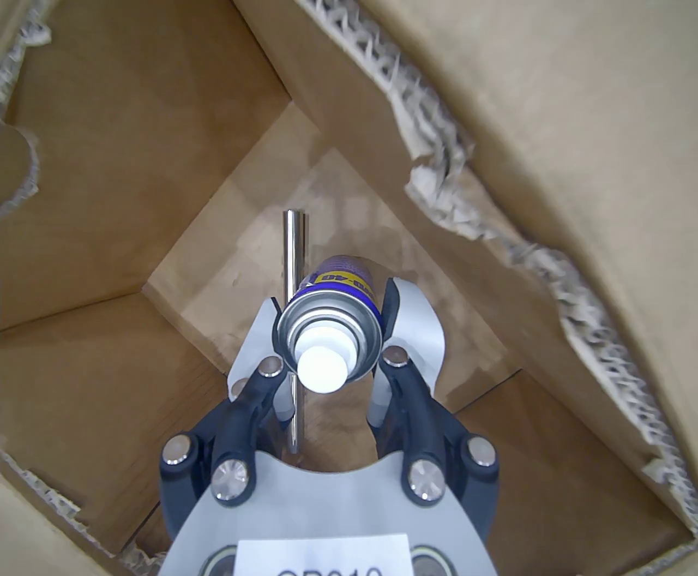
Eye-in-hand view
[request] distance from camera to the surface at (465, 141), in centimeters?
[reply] Maybe 6.2 centimeters.
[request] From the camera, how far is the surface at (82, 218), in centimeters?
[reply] It's 13.6 centimeters away.
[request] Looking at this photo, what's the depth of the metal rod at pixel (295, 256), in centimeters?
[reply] About 21.5 centimeters.
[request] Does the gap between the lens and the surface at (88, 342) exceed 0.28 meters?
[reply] No.
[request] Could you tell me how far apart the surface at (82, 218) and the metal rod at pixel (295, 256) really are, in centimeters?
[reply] Just about 13.0 centimeters.
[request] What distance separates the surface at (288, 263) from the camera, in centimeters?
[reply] Somewhere near 21.6 centimeters.
